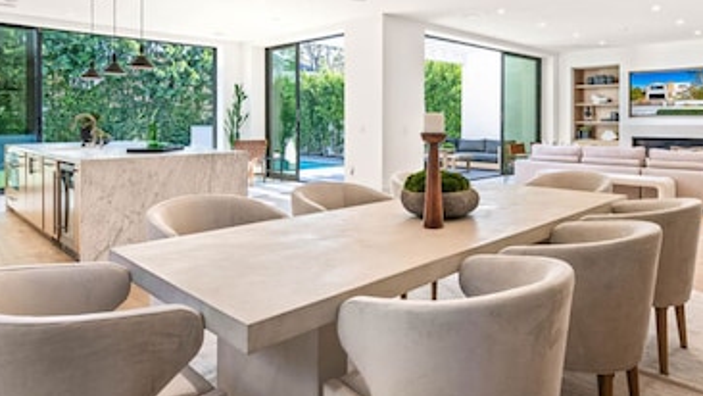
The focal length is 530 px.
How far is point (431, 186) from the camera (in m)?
2.139
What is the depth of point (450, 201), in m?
2.303
